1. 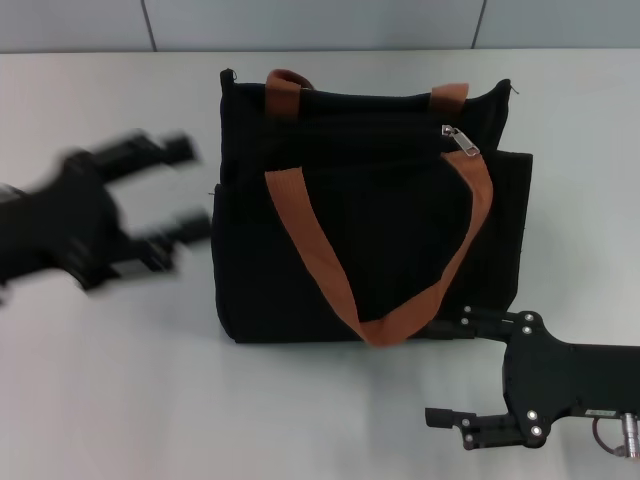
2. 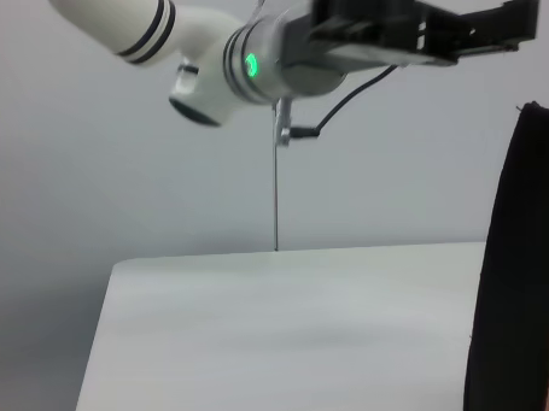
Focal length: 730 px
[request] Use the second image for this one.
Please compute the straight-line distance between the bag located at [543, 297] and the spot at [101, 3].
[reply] 350mm.
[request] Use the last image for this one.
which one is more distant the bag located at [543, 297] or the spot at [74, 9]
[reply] The spot at [74, 9].
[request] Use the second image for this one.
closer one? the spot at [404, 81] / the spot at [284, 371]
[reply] The spot at [284, 371].
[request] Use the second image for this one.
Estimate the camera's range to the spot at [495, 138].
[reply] 906mm.
